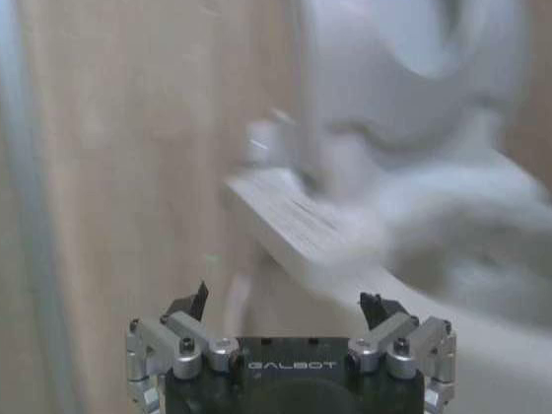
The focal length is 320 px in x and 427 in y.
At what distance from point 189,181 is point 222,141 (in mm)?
92

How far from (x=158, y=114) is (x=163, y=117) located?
0.01m

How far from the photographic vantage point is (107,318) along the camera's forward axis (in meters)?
0.59

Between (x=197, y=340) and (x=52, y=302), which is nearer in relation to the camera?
(x=197, y=340)

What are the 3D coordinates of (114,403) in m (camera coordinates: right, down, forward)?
(-0.304, 0.278, 0.597)

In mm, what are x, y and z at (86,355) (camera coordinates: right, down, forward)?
(-351, 205, 583)

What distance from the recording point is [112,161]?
60.1 centimetres

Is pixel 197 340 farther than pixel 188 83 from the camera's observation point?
No

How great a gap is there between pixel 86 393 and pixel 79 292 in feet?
0.46

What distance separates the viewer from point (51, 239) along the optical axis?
1.864 feet

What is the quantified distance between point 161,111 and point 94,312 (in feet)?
1.02

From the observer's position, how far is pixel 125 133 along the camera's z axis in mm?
608

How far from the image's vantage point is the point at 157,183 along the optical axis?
62.5 cm

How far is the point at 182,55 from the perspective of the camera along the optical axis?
0.64 m

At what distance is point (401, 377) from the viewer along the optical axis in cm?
12.2

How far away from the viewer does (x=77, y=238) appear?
1.904ft

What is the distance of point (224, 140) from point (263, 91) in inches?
4.79

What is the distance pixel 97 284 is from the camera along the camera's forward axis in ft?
1.94

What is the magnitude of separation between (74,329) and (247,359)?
0.59 metres

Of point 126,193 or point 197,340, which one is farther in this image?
point 126,193

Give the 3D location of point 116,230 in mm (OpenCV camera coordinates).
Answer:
(-303, 33, 602)
